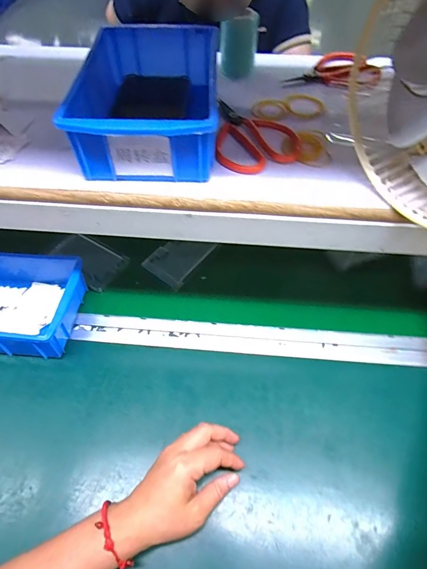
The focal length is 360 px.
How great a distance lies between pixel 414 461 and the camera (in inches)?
15.87

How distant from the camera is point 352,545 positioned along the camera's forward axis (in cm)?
36.6

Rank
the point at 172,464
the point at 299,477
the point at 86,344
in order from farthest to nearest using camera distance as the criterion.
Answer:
the point at 86,344 → the point at 299,477 → the point at 172,464

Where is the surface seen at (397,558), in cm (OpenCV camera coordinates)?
(18.4, 27.5, 35.9)

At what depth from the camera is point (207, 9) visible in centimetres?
78.1

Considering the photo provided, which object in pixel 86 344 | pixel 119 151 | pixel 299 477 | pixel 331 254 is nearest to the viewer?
pixel 119 151

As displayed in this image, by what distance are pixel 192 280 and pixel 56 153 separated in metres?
0.26

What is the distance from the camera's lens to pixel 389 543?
1.196 feet

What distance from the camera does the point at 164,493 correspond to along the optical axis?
0.34 meters

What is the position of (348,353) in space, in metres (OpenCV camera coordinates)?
(0.186, 0.095, 0.493)

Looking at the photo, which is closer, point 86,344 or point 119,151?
point 119,151

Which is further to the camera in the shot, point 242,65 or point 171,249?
point 171,249

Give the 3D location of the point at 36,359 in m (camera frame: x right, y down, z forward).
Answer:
(-0.235, 0.099, 0.476)

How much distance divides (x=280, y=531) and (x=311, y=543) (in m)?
0.03

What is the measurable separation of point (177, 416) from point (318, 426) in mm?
171

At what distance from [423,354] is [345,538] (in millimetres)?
248

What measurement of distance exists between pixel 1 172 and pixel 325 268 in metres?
0.45

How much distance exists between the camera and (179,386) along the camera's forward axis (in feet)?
1.50

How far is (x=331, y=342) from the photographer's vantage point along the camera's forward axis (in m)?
0.50

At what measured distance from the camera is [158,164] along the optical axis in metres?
0.33

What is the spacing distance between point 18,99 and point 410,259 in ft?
1.91

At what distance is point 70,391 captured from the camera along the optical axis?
45.1cm
